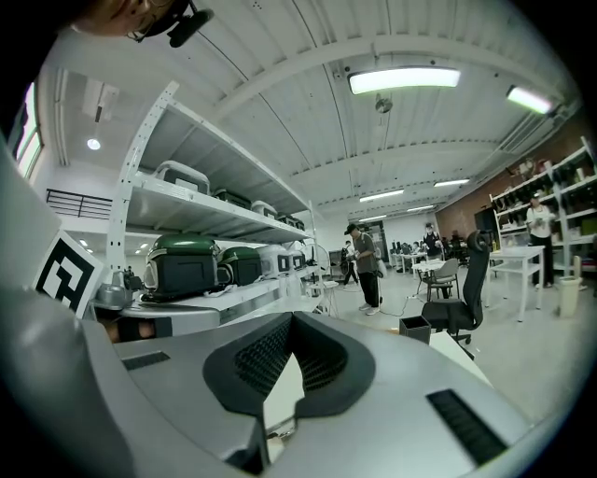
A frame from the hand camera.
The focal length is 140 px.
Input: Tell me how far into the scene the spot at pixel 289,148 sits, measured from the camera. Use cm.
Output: Estimated at 193.3 cm.
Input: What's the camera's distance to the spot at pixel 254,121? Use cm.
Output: I'd say 136.4 cm.
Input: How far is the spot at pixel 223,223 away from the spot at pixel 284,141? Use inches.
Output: Approximately 63.9 in.
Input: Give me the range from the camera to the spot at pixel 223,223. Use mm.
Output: It's roughly 853 mm from the lens.
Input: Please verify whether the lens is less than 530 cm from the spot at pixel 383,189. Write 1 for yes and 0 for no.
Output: 1
